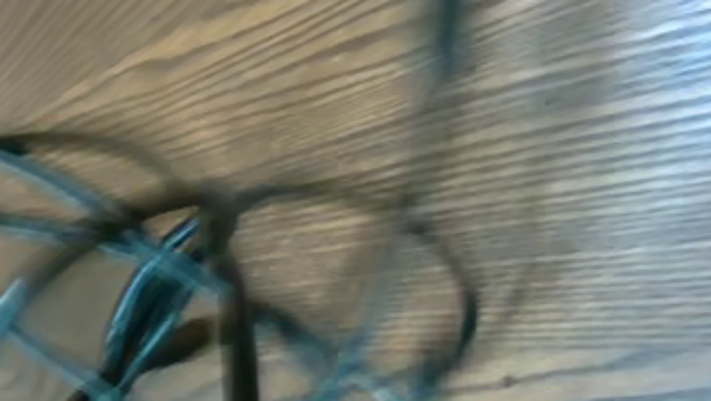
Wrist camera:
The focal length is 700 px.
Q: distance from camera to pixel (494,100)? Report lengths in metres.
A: about 0.242 m
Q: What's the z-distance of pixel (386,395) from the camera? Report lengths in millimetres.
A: about 287 mm
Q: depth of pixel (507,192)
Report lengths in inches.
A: about 9.6 in
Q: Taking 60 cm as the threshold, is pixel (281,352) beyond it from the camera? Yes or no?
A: no
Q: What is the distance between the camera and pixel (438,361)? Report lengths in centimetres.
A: about 27.0 cm
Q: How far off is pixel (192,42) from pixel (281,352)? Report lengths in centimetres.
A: about 15.0 cm
